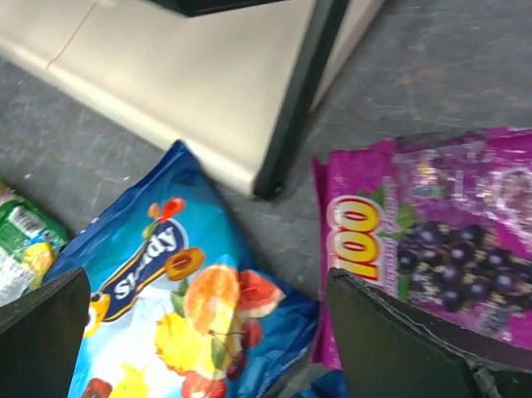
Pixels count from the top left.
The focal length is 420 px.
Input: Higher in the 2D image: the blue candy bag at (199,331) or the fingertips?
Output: the fingertips
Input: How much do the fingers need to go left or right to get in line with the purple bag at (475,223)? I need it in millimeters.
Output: 147 millimetres right
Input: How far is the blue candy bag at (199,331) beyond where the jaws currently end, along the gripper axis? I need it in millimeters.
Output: ~34 millimetres
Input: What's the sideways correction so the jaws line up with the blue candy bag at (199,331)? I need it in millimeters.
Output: 5 millimetres left
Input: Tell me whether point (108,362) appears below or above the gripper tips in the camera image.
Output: below
